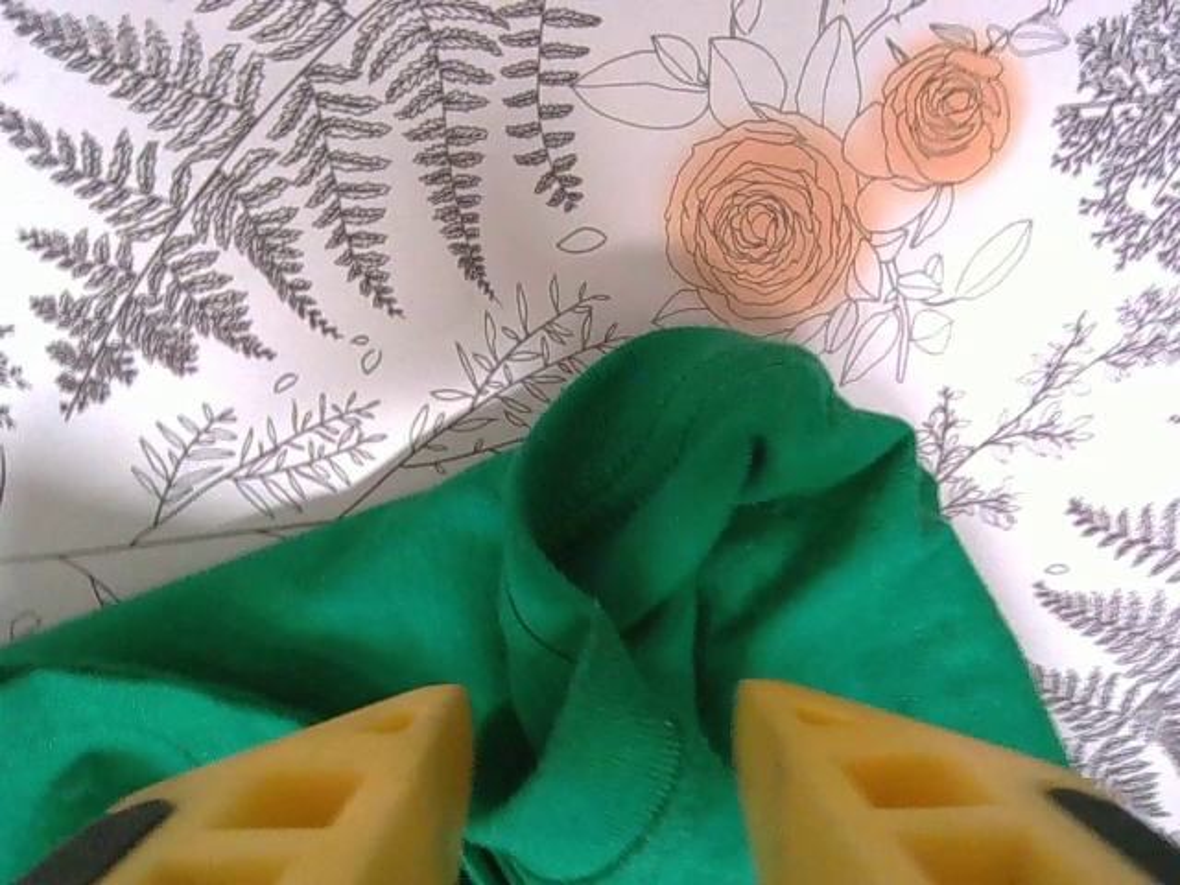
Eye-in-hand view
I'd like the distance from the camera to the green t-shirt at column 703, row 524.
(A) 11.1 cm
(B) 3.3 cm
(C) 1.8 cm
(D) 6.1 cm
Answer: A
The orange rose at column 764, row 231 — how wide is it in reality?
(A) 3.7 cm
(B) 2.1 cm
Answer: A
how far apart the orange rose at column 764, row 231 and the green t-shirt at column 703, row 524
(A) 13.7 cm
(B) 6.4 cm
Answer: B
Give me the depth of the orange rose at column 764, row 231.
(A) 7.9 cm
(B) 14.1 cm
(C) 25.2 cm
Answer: B
